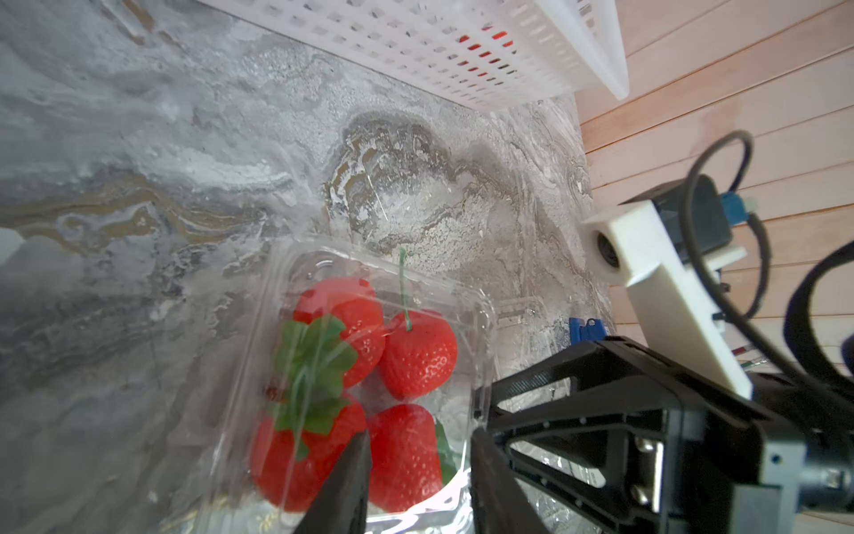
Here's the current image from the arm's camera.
(1) Give the sideways, vertical and forward/back distances from the fingertips to the white basket at pixel x=493, y=54. Measure in meters. No need to be exact.
Solution: right: 0.04, up: 0.11, forward: 0.13
